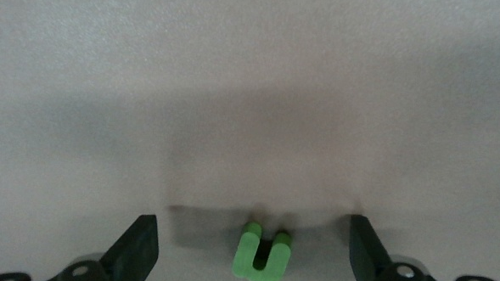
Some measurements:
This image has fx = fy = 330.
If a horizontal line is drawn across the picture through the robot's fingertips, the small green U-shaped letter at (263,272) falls below it.
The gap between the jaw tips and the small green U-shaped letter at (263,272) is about 2.3 cm.
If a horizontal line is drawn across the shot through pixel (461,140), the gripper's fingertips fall below it.
